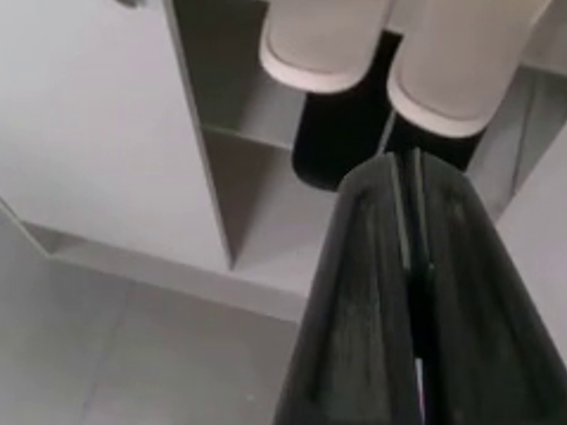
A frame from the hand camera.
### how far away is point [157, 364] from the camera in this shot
about 1095 millimeters

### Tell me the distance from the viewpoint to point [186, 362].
about 1093 millimeters

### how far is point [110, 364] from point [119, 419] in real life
about 76 millimeters

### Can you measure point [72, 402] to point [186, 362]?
about 161 millimeters

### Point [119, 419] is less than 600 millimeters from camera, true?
no

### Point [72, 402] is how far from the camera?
about 1085 millimeters

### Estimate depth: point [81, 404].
about 1083 millimeters

